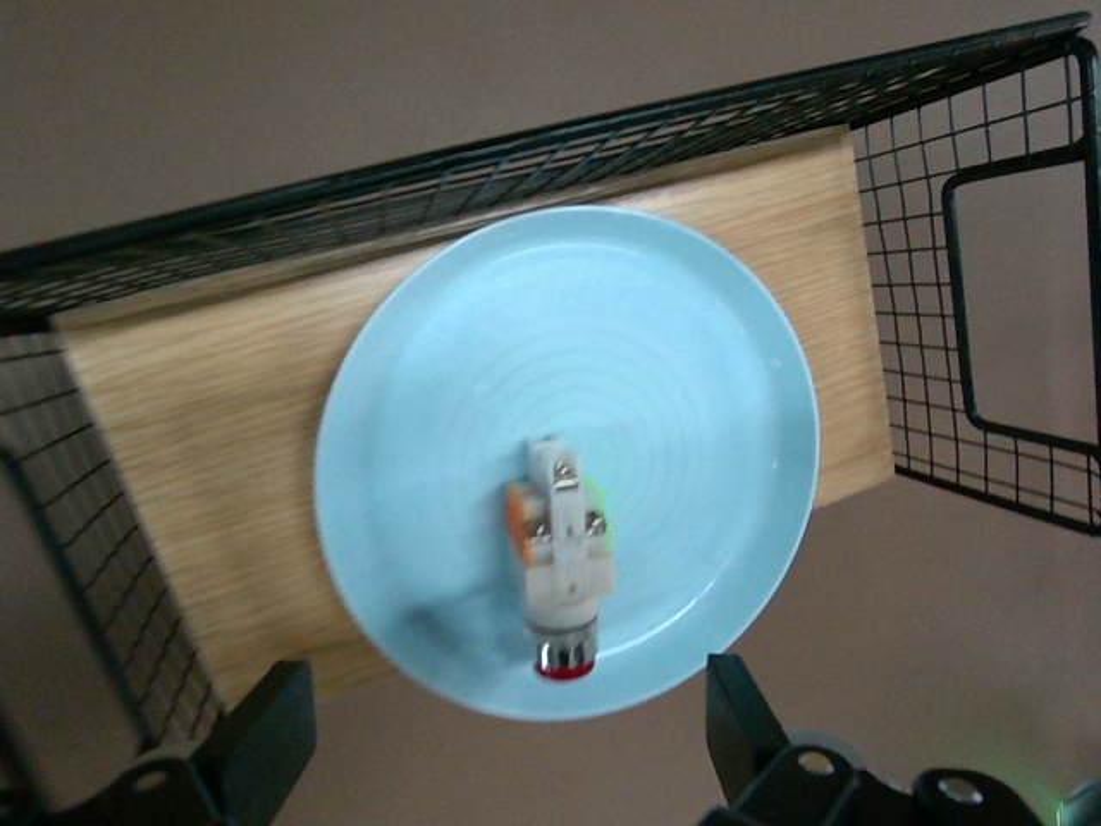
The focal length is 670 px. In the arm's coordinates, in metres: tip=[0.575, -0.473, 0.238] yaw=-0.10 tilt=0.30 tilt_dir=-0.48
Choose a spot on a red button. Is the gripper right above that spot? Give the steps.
Red button: at (561, 560)
Spot straight below the gripper: (461, 544)
Error right in the image ≈ 0.028 m
Error up in the image ≈ 0.004 m
Image right, in the arm's axes = (cos(yaw), sin(yaw)) = (cos(-0.10), sin(-0.10)) = (0.995, -0.100)
Image up, in the arm's axes = (-sin(yaw), cos(yaw)) = (0.100, 0.995)
Move = error right · image right + error up · image up = 0.028 · (0.995, -0.100) + 0.004 · (0.100, 0.995) = (0.028, 0.001) m
Goal = tip + move = (0.575, -0.473) + (0.028, 0.001) = (0.603, -0.472) m
Length of the move = √(0.028² + 0.001²) = 0.028 m
Lined up (within 0.02 m)? 0.028 ≥ 0.02, so no
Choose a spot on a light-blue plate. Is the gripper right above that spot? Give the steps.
Light-blue plate: at (568, 396)
Spot straight below the gripper: (461, 544)
Error right in the image ≈ 0.043 m
Error up in the image ≈ 0.053 m
Image right, in the arm's axes = (cos(yaw), sin(yaw)) = (cos(-0.10), sin(-0.10)) = (0.995, -0.100)
Image up, in the arm's axes = (-sin(yaw), cos(yaw)) = (0.100, 0.995)
Move = error right · image right + error up · image up = 0.043 · (0.995, -0.100) + 0.053 · (0.100, 0.995) = (0.048, 0.048) m
Goal = tip + move = (0.575, -0.473) + (0.048, 0.048) = (0.623, -0.425) m
Length of the move = √(0.048² + 0.048²) = 0.068 m
Lined up (within 0.02 m)? 0.068 ≥ 0.02, so no
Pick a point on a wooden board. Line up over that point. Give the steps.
Wooden board: at (190, 446)
Spot straight below the gripper: (461, 544)
Error right in the image ≈ -0.088 m
Error up in the image ≈ 0.043 m
Image right, in the arm's axes = (cos(yaw), sin(yaw)) = (cos(-0.10), sin(-0.10)) = (0.995, -0.100)
Image up, in the arm's axes = (-sin(yaw), cos(yaw)) = (0.100, 0.995)
Move = error right · image right + error up · image up = -0.088 · (0.995, -0.100) + 0.043 · (0.100, 0.995) = (-0.083, 0.052) m
Goal = tip + move = (0.575, -0.473) + (-0.083, 0.052) = (0.492, -0.421) m
Length of the move = √((-0.083)² + 0.052²) = 0.098 m
Lined up to begin with (within 0.02 m)? 0.098 ≥ 0.02, so no
